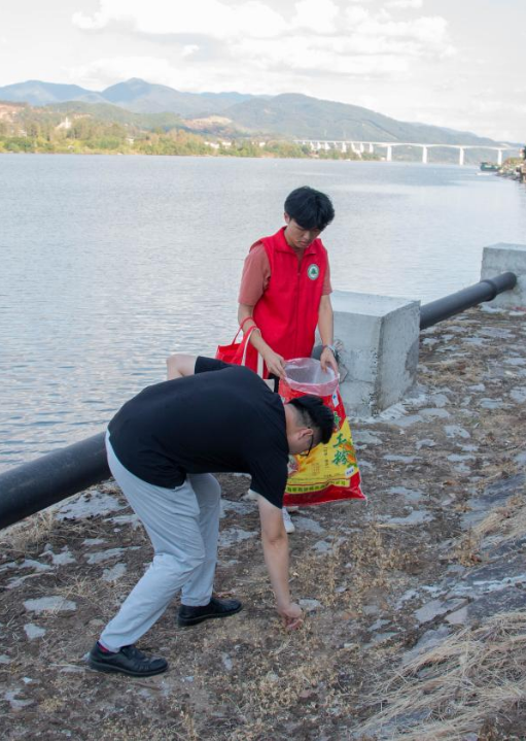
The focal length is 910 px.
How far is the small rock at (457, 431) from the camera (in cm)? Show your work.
Edges: (444, 431), (469, 433)
Real size: about 18.0 cm
Size in the image = sqrt((469 - 444)^2 + (433 - 431)^2) = 25 px
Distance = focal length * real size / size in the image = 910 * 18.0 / 25 = 655.2 cm
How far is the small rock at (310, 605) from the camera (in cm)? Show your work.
Edges: (300, 606), (320, 604)
Real size: about 9.4 cm
Size in the image = sqrt((320 - 300)^2 + (606 - 604)^2) = 20 px
Distance = focal length * real size / size in the image = 910 * 9.4 / 20 = 427.7 cm
